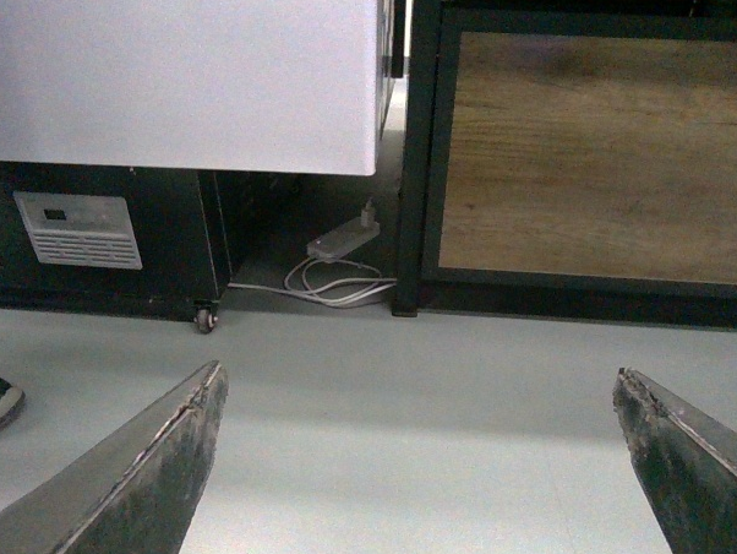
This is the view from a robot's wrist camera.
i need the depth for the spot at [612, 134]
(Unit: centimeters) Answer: 84.2 cm
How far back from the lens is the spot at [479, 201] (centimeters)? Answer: 92.3 cm
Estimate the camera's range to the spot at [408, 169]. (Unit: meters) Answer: 0.887 m
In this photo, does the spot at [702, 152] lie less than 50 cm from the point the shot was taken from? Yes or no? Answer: No
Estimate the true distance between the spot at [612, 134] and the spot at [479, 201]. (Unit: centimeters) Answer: 25.5 cm
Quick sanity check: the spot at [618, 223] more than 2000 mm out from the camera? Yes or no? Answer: No
